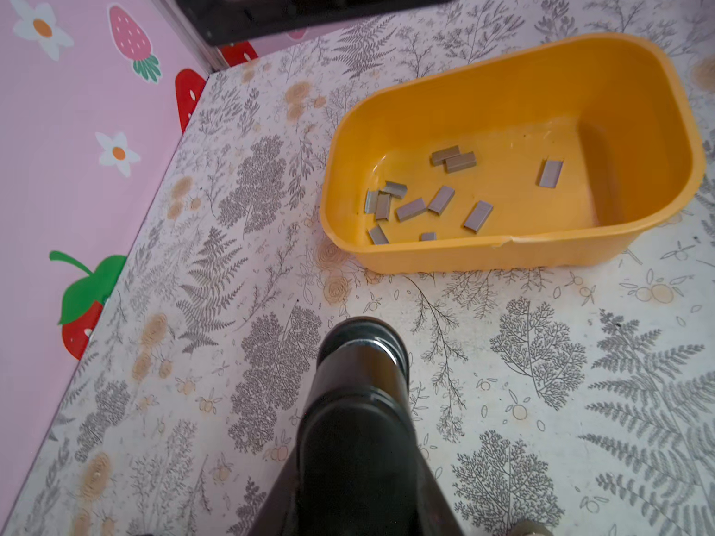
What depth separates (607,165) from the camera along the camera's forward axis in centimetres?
25.7

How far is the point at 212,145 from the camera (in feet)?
1.644

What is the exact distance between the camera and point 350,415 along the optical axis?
0.063 m

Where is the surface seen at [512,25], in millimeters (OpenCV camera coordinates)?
(179, -261, 370)

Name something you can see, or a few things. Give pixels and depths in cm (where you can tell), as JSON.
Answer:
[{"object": "yellow tray", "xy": [502, 256], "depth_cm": 22.1}, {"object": "black stapler", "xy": [361, 376]}]

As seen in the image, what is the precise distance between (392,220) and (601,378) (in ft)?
0.659

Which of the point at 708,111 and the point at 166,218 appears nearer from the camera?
the point at 708,111

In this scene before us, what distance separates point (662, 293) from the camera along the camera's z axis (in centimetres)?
21.1

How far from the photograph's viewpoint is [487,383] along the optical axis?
22.4cm

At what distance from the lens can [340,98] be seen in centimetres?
43.1

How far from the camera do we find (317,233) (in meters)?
0.343

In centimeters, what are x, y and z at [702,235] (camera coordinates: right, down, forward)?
(24.0, -2.1, 21.7)

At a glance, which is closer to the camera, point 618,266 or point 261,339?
point 618,266

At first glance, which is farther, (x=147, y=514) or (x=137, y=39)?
(x=137, y=39)

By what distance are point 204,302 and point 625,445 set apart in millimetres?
390

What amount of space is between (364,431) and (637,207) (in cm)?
26.3

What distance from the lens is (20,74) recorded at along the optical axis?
15.47 inches

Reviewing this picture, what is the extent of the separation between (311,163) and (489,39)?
0.249m
